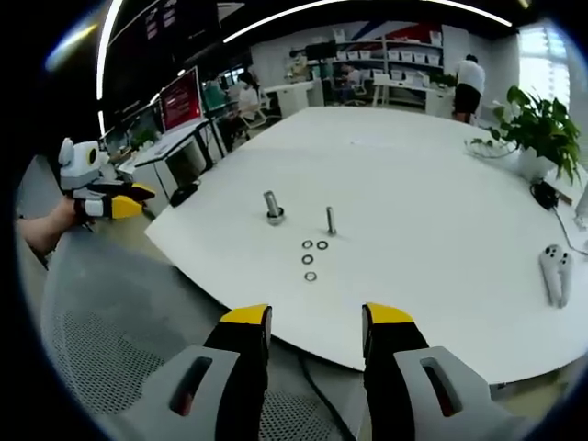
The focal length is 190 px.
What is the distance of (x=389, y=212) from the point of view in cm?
35.1

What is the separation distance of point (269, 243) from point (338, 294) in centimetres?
15.6

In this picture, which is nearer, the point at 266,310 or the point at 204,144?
the point at 266,310

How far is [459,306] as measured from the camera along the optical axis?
7.72 inches

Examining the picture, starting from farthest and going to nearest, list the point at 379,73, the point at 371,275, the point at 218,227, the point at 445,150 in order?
the point at 379,73, the point at 445,150, the point at 218,227, the point at 371,275

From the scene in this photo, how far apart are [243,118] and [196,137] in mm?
1800

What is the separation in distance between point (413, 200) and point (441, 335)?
27.2 cm

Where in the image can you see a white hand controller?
(555,272)

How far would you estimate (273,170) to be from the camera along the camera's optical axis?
546mm

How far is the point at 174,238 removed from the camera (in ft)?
1.338

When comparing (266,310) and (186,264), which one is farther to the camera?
(186,264)

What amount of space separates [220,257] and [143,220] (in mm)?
2507

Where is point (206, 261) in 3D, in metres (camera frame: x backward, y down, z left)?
(-0.337, 0.079, 0.201)

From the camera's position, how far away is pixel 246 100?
2113 mm

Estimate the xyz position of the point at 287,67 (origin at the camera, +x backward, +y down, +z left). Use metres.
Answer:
(-3.863, -3.972, 0.566)

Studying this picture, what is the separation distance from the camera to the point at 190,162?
6.179 feet

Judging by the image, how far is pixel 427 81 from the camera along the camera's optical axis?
193.3 cm

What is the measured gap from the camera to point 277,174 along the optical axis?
52.4 cm

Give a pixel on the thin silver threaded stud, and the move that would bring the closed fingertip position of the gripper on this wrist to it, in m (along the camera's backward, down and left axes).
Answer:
(330, 220), offset (-0.188, -0.055, -0.023)
